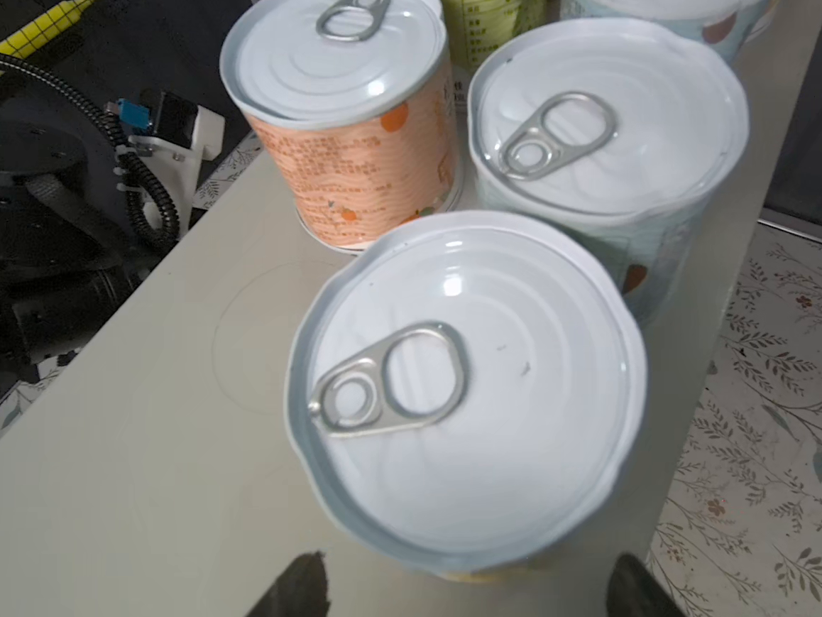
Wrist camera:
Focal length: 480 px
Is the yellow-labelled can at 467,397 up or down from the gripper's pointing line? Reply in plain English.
To aim directly at the yellow-labelled can at 467,397, the end effector must shift, in its own frame, up.
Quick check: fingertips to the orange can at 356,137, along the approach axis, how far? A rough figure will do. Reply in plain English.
To be level with the orange can at 356,137, the gripper must still advance 9 cm.
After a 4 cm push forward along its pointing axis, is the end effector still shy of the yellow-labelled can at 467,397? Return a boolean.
false
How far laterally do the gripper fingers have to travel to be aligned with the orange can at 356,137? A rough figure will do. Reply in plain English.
Lining my fingers up with the orange can at 356,137 takes a sideways move of 3 cm left.
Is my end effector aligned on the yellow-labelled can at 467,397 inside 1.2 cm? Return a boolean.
false
